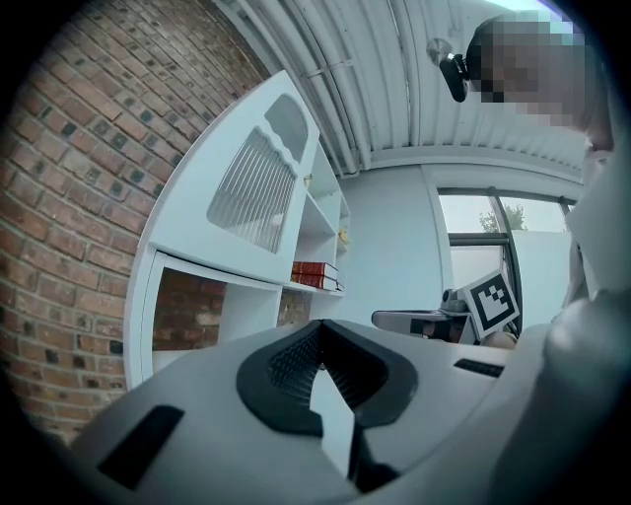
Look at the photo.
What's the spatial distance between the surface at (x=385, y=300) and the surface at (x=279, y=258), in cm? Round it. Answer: The distance of the surface at (x=385, y=300) from the surface at (x=279, y=258) is about 106 cm.
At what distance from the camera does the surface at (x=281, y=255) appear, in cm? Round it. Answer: The surface at (x=281, y=255) lies at roughly 35 cm from the camera.
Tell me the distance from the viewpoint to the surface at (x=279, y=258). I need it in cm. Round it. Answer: Along the camera's viewing axis, the surface at (x=279, y=258) is 34 cm out.
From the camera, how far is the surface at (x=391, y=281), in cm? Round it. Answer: The camera sees the surface at (x=391, y=281) at a depth of 112 cm.
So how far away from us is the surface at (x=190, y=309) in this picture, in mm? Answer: The surface at (x=190, y=309) appears at a camera distance of 389 mm.
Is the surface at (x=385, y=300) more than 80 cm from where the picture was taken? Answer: Yes.
